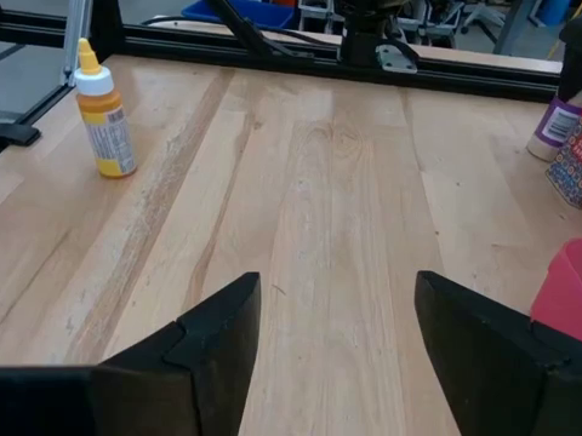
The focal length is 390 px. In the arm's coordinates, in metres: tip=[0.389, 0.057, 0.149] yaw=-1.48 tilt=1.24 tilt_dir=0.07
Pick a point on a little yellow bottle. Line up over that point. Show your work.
Little yellow bottle: at (103, 115)
Spot straight below the gripper: below the image
Error right in the image ≈ -0.170 m
Error up in the image ≈ 0.232 m
Image right, in the arm's axes = (cos(yaw), sin(yaw)) = (cos(-1.48), sin(-1.48)) = (0.091, -0.996)
Image up, in the arm's axes = (-sin(yaw), cos(yaw)) = (0.996, 0.091)
Move = error right × image right + error up × image up = -0.170 × (0.091, -0.996) + 0.232 × (0.996, 0.091) = (0.216, 0.190) m
New position = tip + move = (0.389, 0.057) + (0.216, 0.190) = (0.605, 0.247) m
Length of the move = √(0.216² + 0.190²) = 0.288 m
Lined up already (within 0.02 m)? 0.288 ≥ 0.02, so no
